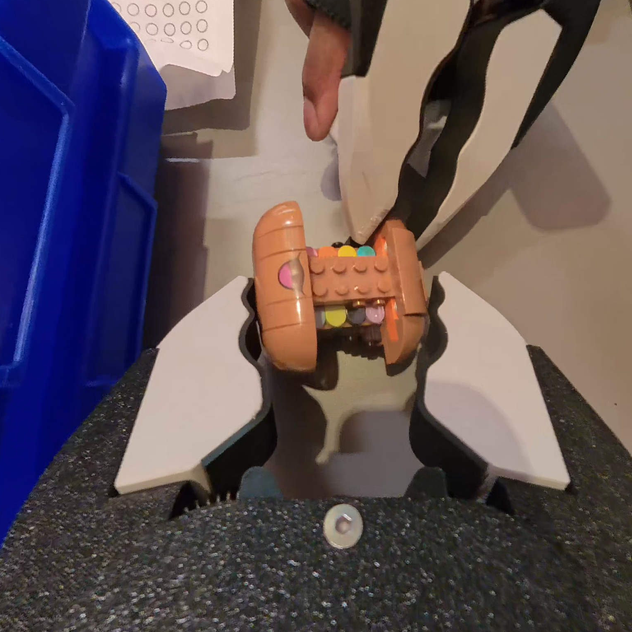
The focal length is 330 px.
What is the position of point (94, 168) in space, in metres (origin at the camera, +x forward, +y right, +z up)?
(0.124, -0.078, 0.053)

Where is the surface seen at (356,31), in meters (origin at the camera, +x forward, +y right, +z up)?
(0.089, 0.012, 0.080)

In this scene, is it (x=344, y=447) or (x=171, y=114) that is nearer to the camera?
(x=344, y=447)

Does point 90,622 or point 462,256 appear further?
point 462,256

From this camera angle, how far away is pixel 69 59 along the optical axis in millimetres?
100

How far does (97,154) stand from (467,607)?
16.0 cm

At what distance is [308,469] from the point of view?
15.3 centimetres

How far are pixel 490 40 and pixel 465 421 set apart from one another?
12.0cm

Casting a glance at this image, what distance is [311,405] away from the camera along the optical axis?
0.516 ft

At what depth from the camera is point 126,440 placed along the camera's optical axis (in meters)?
0.07

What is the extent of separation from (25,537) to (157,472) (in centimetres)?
1.9

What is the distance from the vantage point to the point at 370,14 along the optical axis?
8.6 centimetres

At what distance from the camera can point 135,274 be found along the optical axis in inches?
5.58

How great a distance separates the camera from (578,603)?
41 mm

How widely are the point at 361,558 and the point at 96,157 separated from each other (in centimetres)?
14.7

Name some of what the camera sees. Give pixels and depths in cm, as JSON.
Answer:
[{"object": "blue bin", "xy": [37, 204], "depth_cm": 9.1}, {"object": "tabletop", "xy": [593, 333], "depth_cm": 14.9}, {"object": "tan brick model", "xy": [336, 281], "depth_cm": 11.3}]

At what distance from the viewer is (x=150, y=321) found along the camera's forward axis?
172 mm

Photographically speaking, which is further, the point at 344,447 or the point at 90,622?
the point at 344,447
